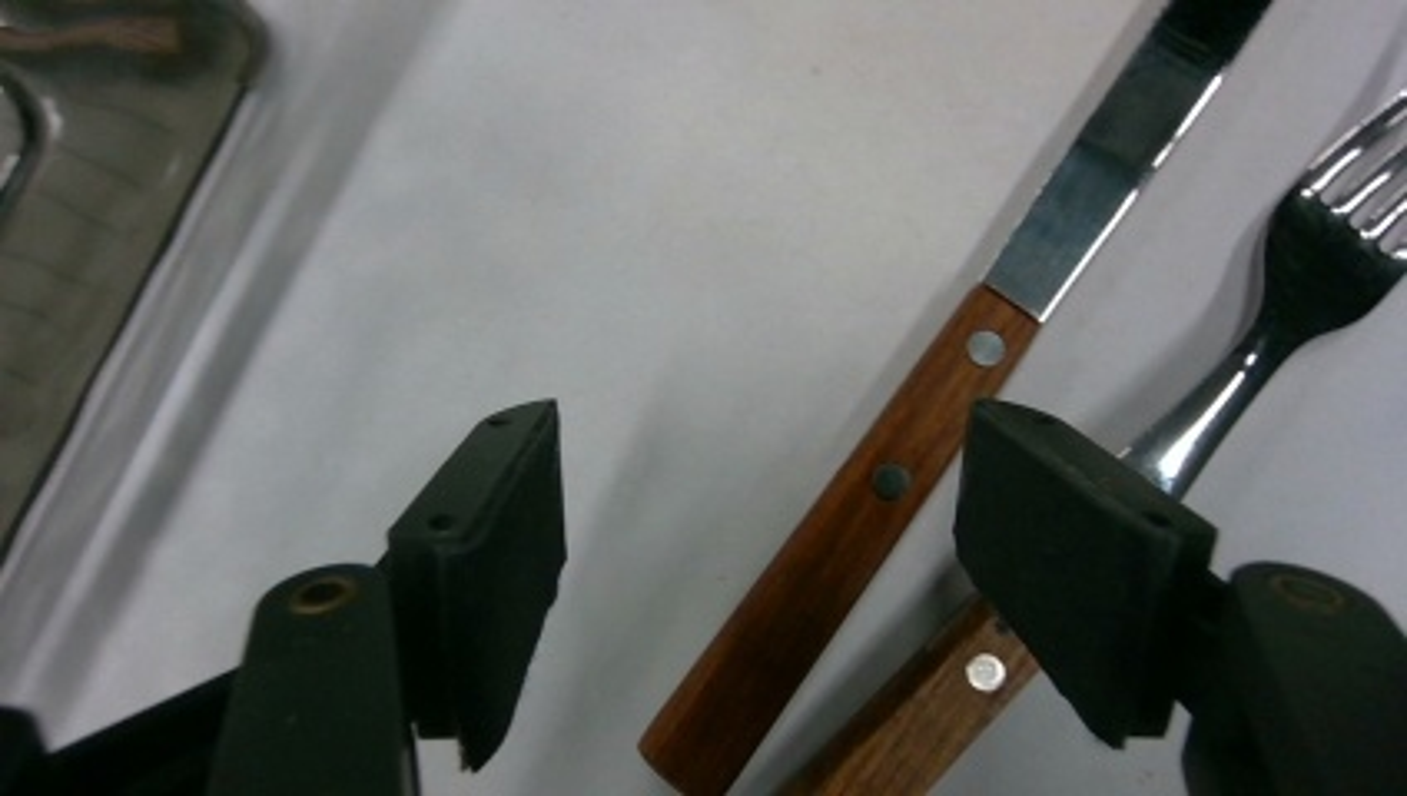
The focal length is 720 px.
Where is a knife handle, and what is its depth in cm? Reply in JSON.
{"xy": [715, 721], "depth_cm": 11.9}
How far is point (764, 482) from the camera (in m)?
0.129
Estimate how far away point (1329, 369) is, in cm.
12.6
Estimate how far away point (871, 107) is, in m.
0.133
